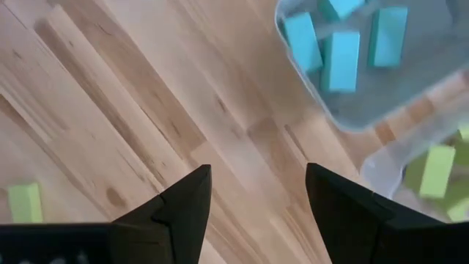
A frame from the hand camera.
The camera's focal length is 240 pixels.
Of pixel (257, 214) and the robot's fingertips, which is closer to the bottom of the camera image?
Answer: pixel (257, 214)
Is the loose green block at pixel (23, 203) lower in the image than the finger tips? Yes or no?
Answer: yes
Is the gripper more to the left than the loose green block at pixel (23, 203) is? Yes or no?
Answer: no
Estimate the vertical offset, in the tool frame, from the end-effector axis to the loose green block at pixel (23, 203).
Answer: down by 14.1 centimetres
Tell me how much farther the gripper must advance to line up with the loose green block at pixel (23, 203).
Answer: 16.2 centimetres
